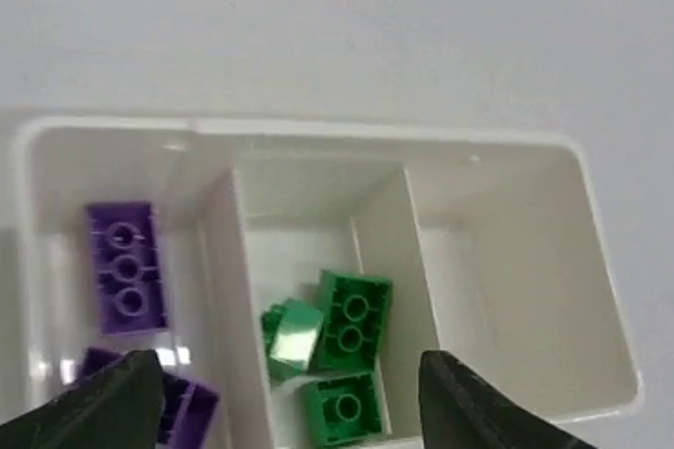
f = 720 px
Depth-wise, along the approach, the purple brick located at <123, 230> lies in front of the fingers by 15.0cm.
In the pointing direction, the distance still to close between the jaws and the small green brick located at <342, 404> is 9.5cm.
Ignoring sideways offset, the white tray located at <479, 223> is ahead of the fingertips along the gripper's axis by 21.2cm.
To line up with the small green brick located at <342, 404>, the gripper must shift right.
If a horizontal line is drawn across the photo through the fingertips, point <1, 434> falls below it.
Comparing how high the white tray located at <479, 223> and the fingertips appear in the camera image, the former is higher.
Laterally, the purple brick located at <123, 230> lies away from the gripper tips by 8.9cm left.
